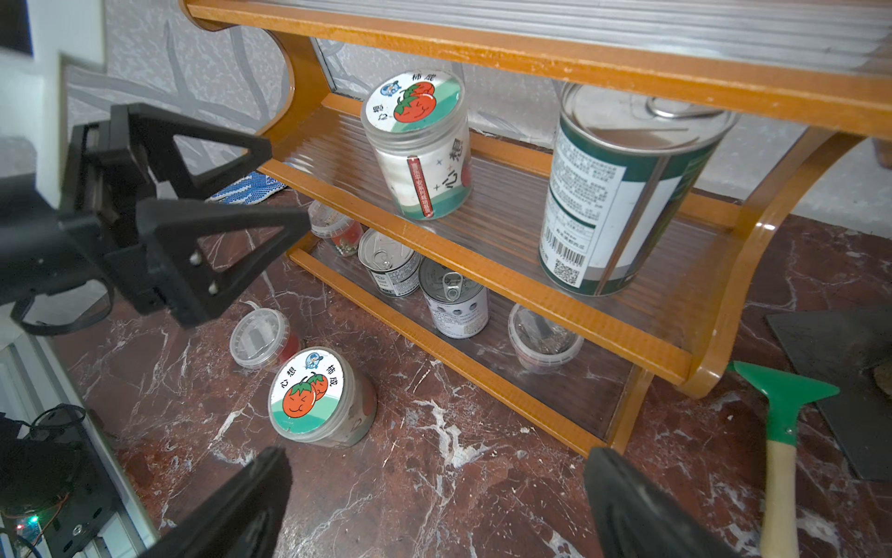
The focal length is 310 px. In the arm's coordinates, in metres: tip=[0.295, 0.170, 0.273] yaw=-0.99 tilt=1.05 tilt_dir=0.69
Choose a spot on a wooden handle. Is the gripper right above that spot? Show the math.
Wooden handle: pixel (782, 539)
Where the gripper would land: (485, 488)
Error right in the picture ~ 0.231 m
Error up in the picture ~ -0.031 m
Picture right, in the arm's axes = (cos(yaw), sin(yaw)) = (cos(-0.99), sin(-0.99)) = (0.549, -0.836)
Picture up, in the arm's axes = (-sin(yaw), cos(yaw)) = (0.836, 0.549)
Move = error right * picture right + error up * picture up = 0.231 * (0.549, -0.836) + (-0.031) * (0.836, 0.549) = (0.101, -0.210) m
Goal = tip + move = (0.295, 0.170) + (0.101, -0.210) = (0.396, -0.040) m
Distance to move = sqrt(0.101**2 + (-0.210)**2) = 0.233 m
Lined up (within 0.02 m)? 0.233 >= 0.02, so no
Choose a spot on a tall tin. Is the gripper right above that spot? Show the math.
Tall tin: pixel (633, 146)
Where the gripper would land: (485, 488)
Error right in the picture ~ 0.086 m
Error up in the picture ~ 0.111 m
Picture right, in the arm's axes = (cos(yaw), sin(yaw)) = (cos(-0.99), sin(-0.99)) = (0.549, -0.836)
Picture up, in the arm's axes = (-sin(yaw), cos(yaw)) = (0.836, 0.549)
Move = error right * picture right + error up * picture up = 0.086 * (0.549, -0.836) + 0.111 * (0.836, 0.549) = (0.140, -0.011) m
Goal = tip + move = (0.295, 0.170) + (0.140, -0.011) = (0.435, 0.159) m
Distance to move = sqrt(0.140**2 + (-0.011)**2) = 0.140 m
Lined up (within 0.02 m)? 0.140 >= 0.02, so no
